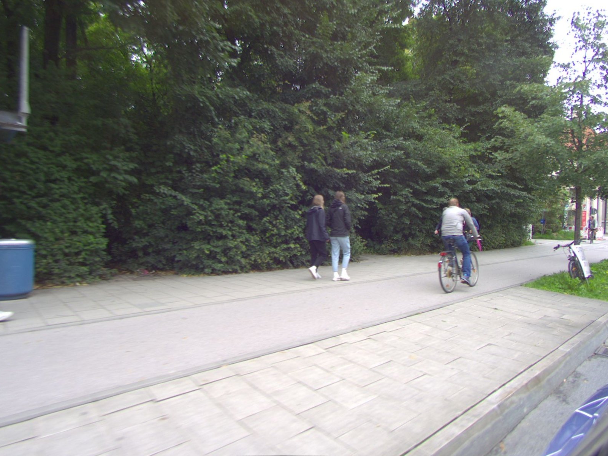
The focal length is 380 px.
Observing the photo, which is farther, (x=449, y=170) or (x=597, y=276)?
(x=449, y=170)

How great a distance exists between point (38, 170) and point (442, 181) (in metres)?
13.1

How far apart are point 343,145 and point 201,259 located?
4.59 m

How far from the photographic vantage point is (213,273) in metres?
8.28

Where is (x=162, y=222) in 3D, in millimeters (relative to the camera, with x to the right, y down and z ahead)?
(-3154, -108, 8240)

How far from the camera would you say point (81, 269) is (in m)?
6.81

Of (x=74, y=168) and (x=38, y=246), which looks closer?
(x=38, y=246)

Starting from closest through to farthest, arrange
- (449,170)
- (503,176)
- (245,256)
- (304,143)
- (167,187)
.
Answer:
1. (167,187)
2. (245,256)
3. (304,143)
4. (449,170)
5. (503,176)

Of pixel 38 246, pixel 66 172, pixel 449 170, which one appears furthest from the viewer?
pixel 449 170

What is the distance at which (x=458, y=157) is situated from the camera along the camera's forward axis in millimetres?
14886

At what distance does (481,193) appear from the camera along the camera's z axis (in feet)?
52.9

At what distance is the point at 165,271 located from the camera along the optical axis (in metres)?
8.43

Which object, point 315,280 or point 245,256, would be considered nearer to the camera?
point 315,280

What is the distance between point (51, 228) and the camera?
21.3 ft

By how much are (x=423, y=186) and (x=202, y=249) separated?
9029mm

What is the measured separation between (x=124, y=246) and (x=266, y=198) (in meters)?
3.41

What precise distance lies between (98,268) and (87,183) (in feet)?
6.53

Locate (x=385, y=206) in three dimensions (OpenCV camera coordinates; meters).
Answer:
(2.95, -0.75, 13.85)

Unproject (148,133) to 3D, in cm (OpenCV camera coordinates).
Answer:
(-381, -221, 902)

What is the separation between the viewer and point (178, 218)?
8.19m

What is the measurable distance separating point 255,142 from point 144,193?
2634 millimetres

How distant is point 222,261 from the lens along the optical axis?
331 inches

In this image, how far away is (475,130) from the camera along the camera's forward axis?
54.7 ft
